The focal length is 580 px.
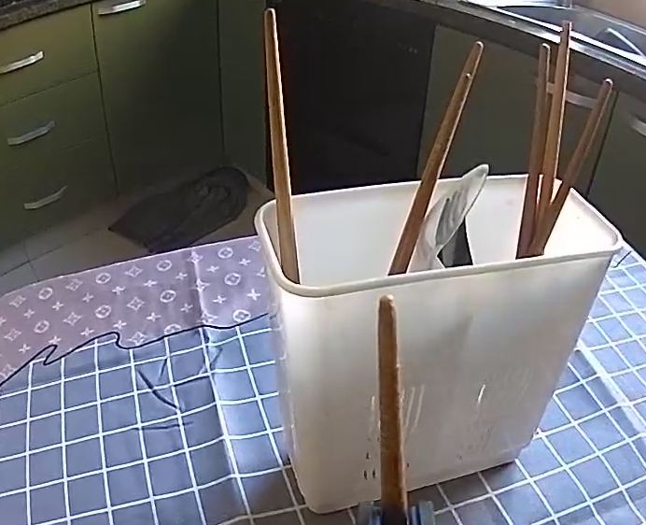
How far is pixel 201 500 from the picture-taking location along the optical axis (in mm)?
291

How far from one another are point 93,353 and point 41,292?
10.1cm

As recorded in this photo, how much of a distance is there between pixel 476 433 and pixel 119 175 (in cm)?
172.7

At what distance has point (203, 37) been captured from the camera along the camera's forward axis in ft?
5.588

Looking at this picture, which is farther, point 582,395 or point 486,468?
point 582,395

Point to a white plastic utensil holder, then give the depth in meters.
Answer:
(442, 367), 0.227 meters

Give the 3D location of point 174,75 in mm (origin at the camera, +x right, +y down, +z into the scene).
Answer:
(-473, -603, 1715)

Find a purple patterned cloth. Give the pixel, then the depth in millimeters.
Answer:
(114, 309), 421 millimeters

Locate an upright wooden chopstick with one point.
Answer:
(392, 422)

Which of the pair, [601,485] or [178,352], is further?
[178,352]

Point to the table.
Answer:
(96, 480)

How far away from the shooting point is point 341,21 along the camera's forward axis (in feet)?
4.169

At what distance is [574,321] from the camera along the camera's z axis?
0.232 meters

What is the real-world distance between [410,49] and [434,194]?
99.3 centimetres

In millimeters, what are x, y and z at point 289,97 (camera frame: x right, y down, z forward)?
(-99, -463, 1563)

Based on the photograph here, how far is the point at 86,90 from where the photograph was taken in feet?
5.102

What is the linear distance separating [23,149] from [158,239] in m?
0.520

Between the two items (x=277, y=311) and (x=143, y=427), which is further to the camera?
(x=143, y=427)

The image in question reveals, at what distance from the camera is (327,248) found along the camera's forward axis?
24.7 cm

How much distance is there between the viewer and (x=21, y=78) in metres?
1.403

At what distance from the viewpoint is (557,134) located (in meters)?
0.245
